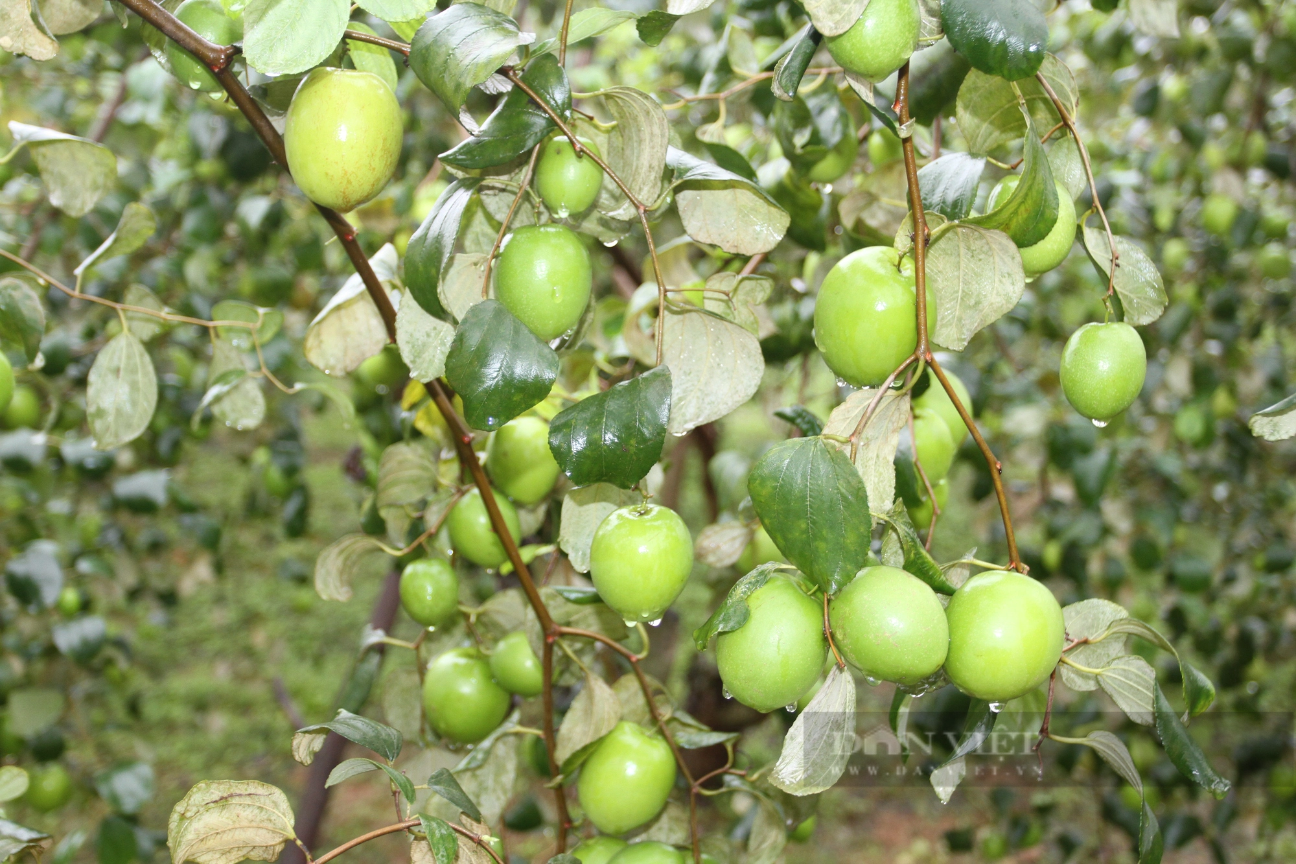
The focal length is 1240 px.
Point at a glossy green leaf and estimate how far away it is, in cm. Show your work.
Location: (812, 509)
Endpoints: (780, 443), (847, 581)
Span in pixels = sqrt((847 - 780)^2 + (581 - 443)^2) = 153 px
Physical span ≈ 5.2 cm
Distance from the camera = focal length * physical span / span in pixels = 1240 * 5.2 / 153 = 42.1 cm
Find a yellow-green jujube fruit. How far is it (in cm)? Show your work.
Location: (342, 137)
Endpoints: (339, 210), (345, 69)
Span in pixels = sqrt((345 - 339)^2 + (210 - 69)^2) = 141 px
Physical span ≈ 5.2 cm
Distance from the camera = focal length * physical span / span in pixels = 1240 * 5.2 / 141 = 45.7 cm
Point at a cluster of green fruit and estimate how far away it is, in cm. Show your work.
Location: (894, 637)
Endpoints: (715, 647), (1063, 627)
Span in pixels = sqrt((1063 - 715)^2 + (647 - 627)^2) = 349 px
Physical span ≈ 12.2 cm
Distance from the camera = focal length * physical span / span in pixels = 1240 * 12.2 / 349 = 43.3 cm
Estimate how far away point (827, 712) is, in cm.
44.7
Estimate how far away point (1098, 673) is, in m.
0.48
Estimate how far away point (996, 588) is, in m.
0.44
